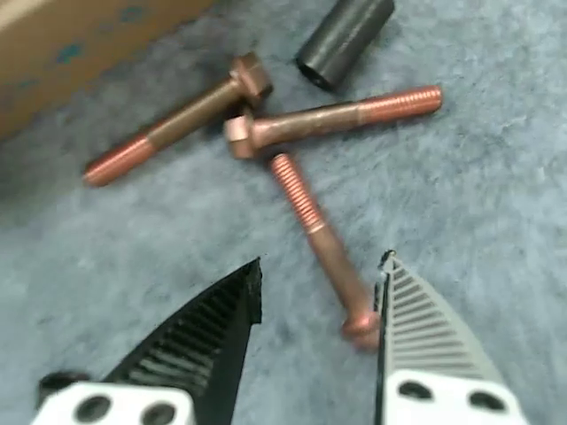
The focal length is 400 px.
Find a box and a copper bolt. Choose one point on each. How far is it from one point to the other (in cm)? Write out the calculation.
Box: pixel (58, 43), depth ~ 11.7 cm
Copper bolt: pixel (249, 83), depth ~ 13.3 cm
Gap across the image ~ 5.5 cm
Depth gap = 13.3 - 11.7 = 1.6 cm
Total distance = sqrt(gap across the image**2 + depth gap**2) = sqrt(5.5**2 + 1.6**2) = 5.7 cm
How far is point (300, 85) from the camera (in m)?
0.148
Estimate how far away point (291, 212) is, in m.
0.150
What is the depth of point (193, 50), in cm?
14.9
